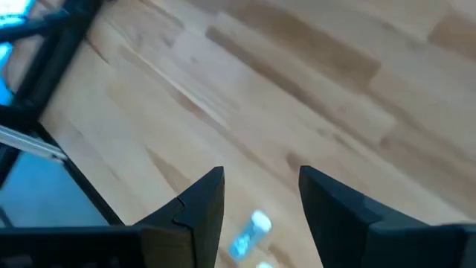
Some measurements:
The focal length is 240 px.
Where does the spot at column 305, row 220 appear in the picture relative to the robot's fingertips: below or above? Below.
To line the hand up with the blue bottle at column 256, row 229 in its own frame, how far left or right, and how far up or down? Right: 0.3 in, down: 6.5 in.
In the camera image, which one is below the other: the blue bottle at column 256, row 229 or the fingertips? The blue bottle at column 256, row 229.
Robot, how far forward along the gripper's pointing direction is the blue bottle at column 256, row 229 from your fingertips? Roughly 5.9 in.
